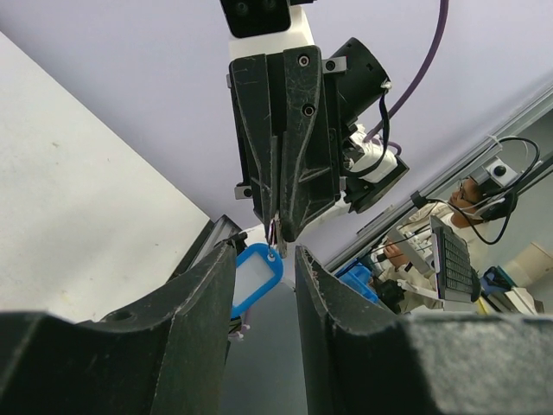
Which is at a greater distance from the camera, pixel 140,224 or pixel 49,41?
That's pixel 49,41.
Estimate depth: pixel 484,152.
It's about 746 mm away.
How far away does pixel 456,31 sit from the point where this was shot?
675 mm.
